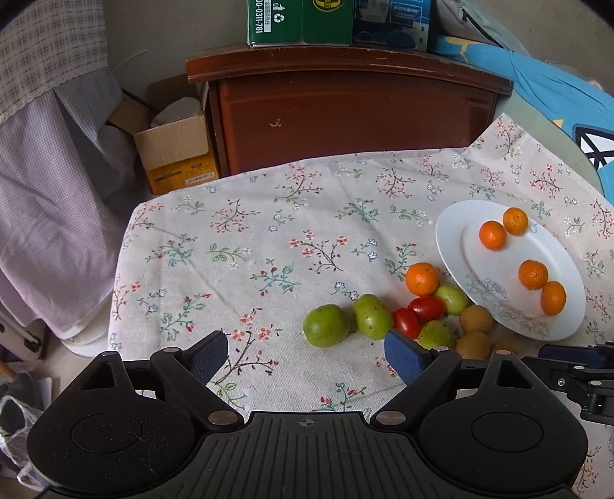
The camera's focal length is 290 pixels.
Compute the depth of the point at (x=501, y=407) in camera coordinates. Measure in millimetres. Roughly 54 mm from the viewpoint.
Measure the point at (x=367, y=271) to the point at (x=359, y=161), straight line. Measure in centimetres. I get 19.0 cm.
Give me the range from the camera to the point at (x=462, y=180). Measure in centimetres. Maybe 37.1 cm.
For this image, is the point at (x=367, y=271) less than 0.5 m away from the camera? yes
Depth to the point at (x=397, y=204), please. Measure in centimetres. I'd estimate 32.5 cm.
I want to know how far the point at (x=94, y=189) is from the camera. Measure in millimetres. 338 mm from the camera.
